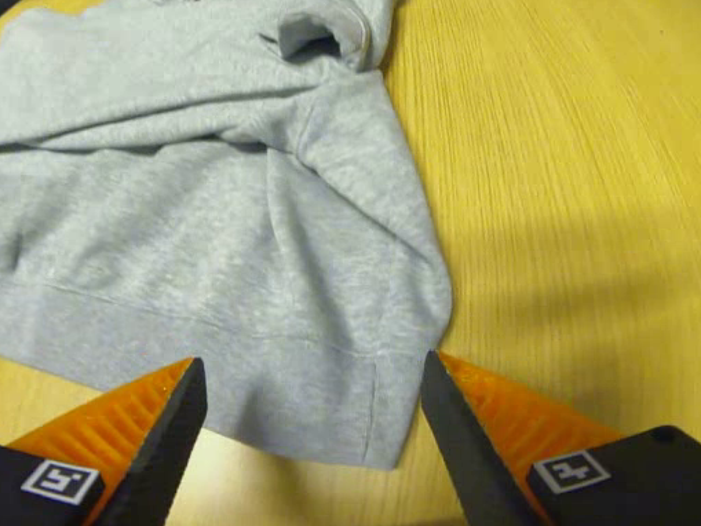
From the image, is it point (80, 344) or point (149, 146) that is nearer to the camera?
point (80, 344)

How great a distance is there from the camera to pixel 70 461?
80 mm

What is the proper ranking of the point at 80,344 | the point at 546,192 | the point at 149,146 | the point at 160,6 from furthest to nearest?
the point at 160,6 → the point at 149,146 → the point at 546,192 → the point at 80,344

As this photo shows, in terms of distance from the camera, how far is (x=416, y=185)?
0.21 metres

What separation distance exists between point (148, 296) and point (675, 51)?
460 millimetres

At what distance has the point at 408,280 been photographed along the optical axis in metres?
0.19

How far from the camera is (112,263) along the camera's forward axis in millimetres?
206

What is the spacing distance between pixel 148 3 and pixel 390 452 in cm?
49.0

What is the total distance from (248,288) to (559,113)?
217 millimetres

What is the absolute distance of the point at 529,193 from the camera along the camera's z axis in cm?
21.4

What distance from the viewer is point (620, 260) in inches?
7.49

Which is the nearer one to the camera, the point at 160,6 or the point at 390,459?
the point at 390,459

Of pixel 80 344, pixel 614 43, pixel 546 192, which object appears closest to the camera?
pixel 80 344

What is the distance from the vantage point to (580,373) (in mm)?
168

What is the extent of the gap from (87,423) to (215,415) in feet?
0.25

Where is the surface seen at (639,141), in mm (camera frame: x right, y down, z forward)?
(185, -75, 226)

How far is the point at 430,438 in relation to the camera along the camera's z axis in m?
0.16

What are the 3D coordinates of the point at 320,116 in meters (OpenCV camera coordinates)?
(-0.016, -0.089, 0.224)

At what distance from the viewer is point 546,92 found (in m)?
0.25

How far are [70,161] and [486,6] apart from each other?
0.36 m

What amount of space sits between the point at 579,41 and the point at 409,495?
1.187ft

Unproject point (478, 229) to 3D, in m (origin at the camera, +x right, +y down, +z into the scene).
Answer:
(0.062, -0.017, 0.208)

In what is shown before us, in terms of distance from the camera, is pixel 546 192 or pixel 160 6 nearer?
pixel 546 192
